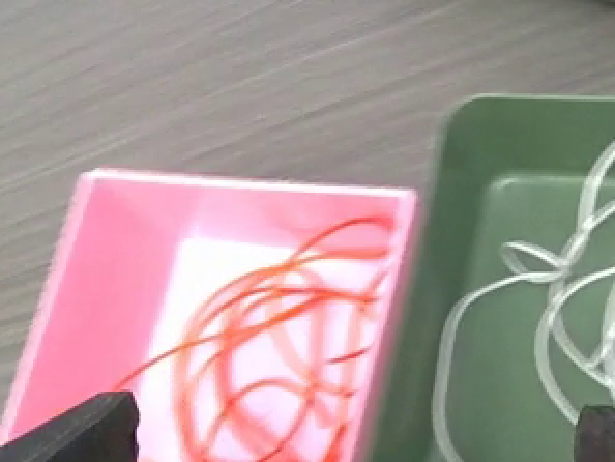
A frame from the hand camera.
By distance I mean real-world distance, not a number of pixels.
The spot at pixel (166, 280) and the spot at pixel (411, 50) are 6.3 inches apart.
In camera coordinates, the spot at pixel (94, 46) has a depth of 19.6 inches.
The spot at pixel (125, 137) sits 18.0 inches from the camera.
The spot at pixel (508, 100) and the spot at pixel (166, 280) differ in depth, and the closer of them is the spot at pixel (508, 100).
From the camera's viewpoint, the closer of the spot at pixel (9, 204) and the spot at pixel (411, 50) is the spot at pixel (411, 50).
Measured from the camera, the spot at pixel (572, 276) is 12.3 inches away.
